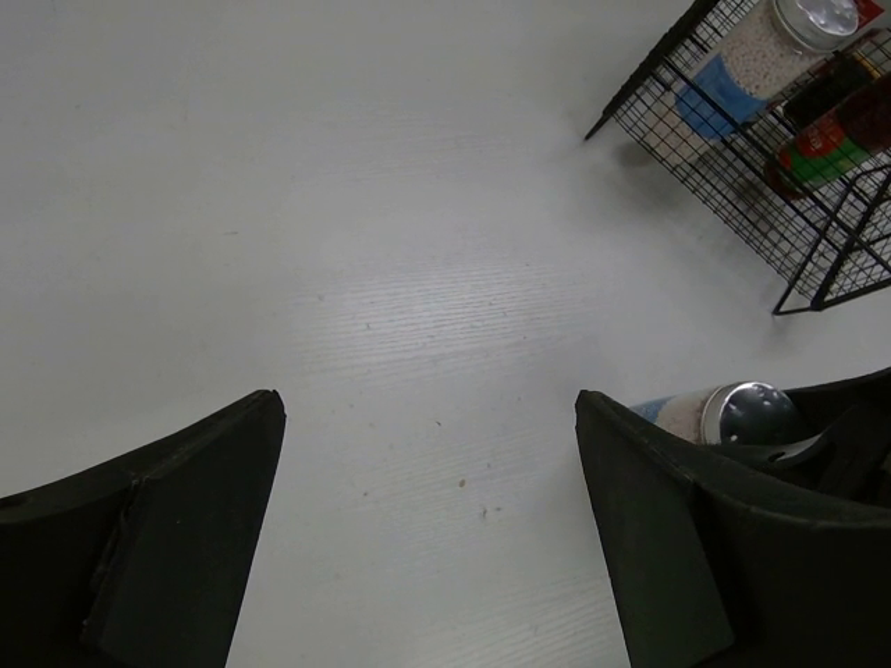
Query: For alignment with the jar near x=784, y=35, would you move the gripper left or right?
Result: Right
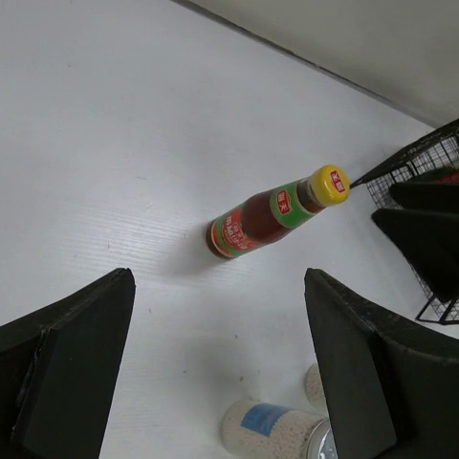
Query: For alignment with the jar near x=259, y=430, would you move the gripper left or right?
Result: Right
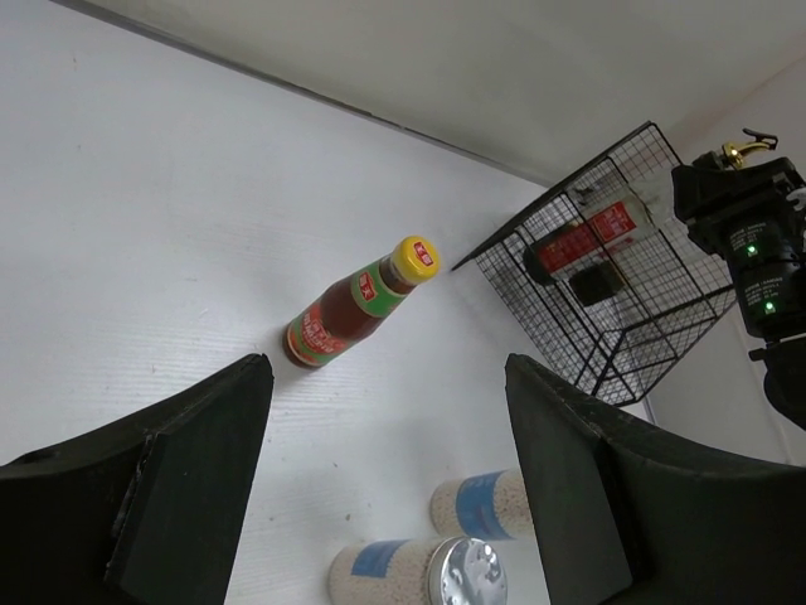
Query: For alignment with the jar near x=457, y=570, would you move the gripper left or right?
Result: Right
